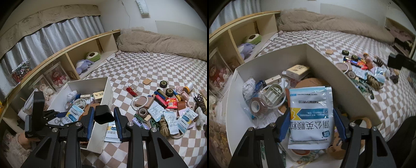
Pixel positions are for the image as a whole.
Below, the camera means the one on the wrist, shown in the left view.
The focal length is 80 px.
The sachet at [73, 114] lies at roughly 0.249 m from the camera.
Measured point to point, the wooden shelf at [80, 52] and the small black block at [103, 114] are 0.923 m apart.
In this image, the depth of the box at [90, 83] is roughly 0.410 m.
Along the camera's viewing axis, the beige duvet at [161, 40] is 0.617 m out.
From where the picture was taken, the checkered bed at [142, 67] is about 0.568 m away.
